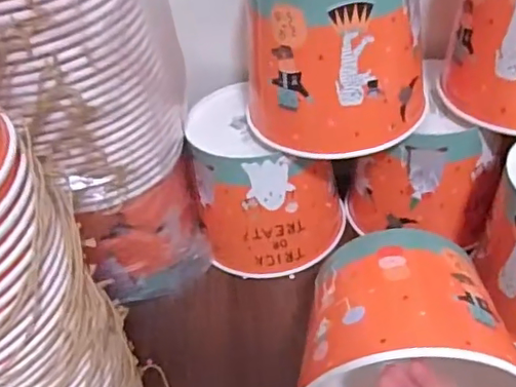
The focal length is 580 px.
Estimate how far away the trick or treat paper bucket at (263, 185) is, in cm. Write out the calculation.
Edge pixels: (237, 83), (289, 276)
True span ~ 20.1 cm
Span in pixels = sqrt((289 - 237)**2 + (276 - 83)**2) = 200 px
Depth = focal length * true span / span in pixels = 580 * 20.1 / 200 = 58.3 cm
